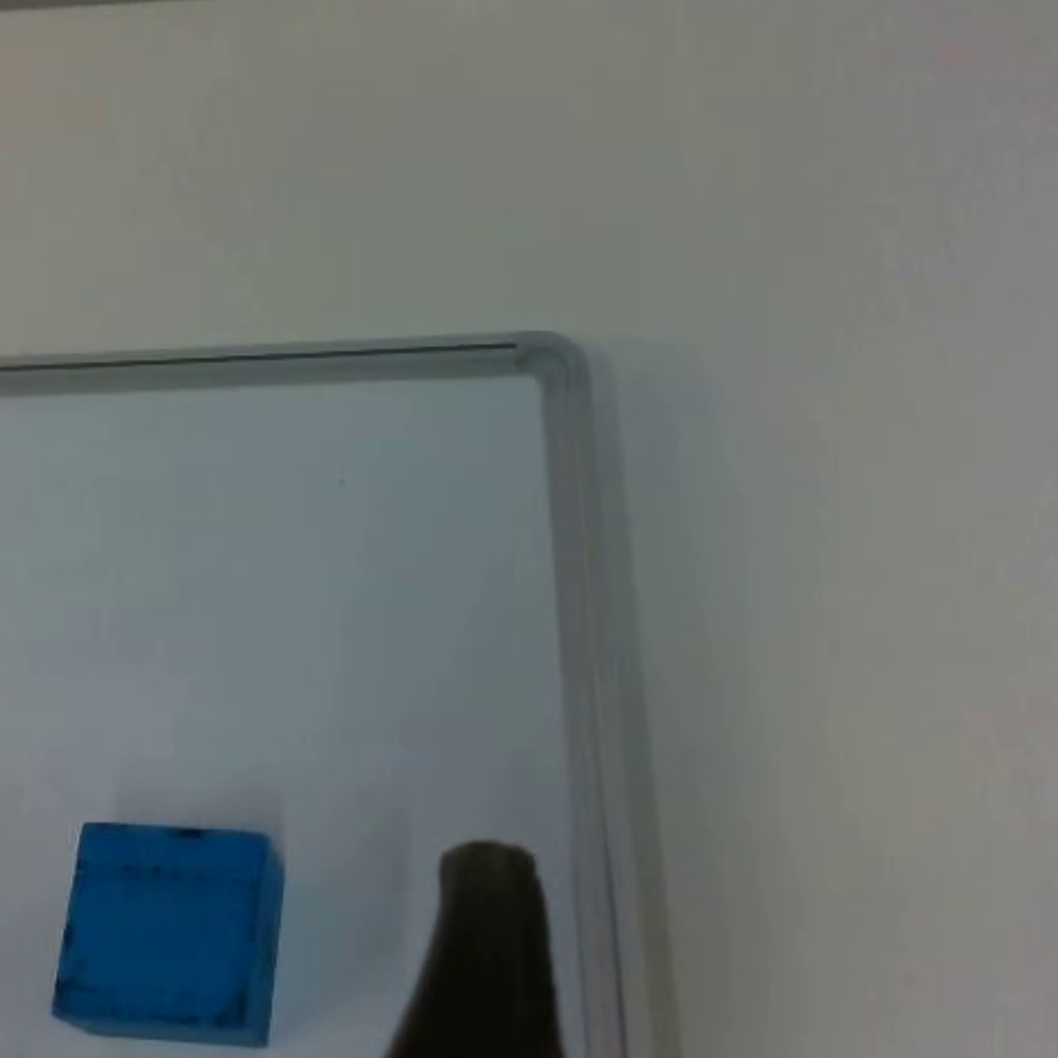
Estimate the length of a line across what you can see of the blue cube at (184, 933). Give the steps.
True span: about 5.8 cm
Edges: (66, 923), (278, 941)
Apparent span = sqrt((278 - 66)^2 + (941 - 923)^2) = 213 px
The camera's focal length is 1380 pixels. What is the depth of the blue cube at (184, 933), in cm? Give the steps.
Distance from the camera = focal length * true span / apparent span = 1380 * 5.8 / 213 = 37.6 cm
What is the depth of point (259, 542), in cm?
46.1
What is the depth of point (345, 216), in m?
0.524
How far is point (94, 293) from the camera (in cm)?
51.7
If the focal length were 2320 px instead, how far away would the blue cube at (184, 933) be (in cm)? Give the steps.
Distance from the camera = focal length * true span / apparent span = 2320 * 5.8 / 213 = 63.2 cm
